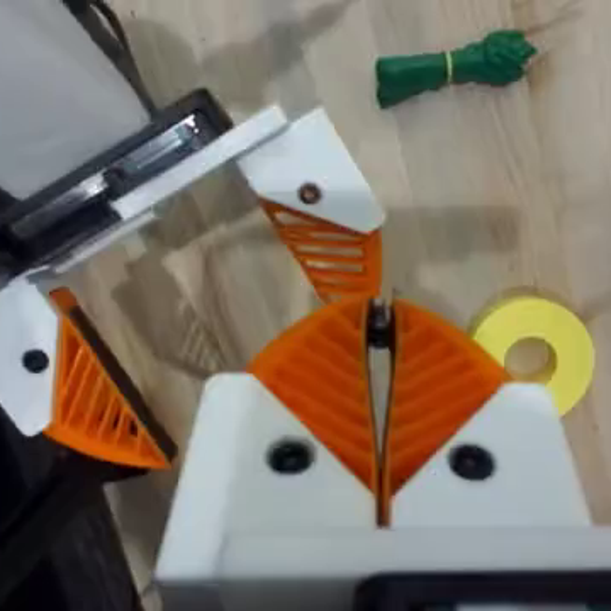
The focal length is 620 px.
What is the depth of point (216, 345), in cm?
43.4
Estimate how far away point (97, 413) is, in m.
0.26
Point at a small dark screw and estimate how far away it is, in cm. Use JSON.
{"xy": [292, 452], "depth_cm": 14.5}
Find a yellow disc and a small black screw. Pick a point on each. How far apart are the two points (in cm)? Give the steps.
Yellow disc: at (518, 319), depth ≈ 42.1 cm
Small black screw: at (36, 358), depth ≈ 25.4 cm
Offset in the image plane ≈ 24.0 cm
Depth offset = 42.1 − 25.4 = 16.7 cm
Straight-line distance = √(offset in the image plane² + depth offset²) = √(24.0² + 16.7²) = 29.2 cm
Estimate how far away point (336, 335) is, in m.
0.18
